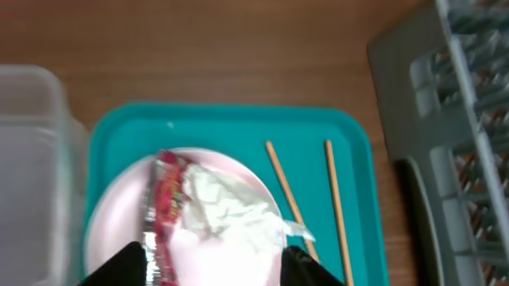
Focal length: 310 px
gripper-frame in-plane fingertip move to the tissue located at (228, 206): right by 14 mm, down by 112 mm
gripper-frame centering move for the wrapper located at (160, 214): left by 48 mm, down by 97 mm
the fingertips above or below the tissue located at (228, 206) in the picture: below
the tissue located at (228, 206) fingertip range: 211 mm
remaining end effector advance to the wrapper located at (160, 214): 146 mm
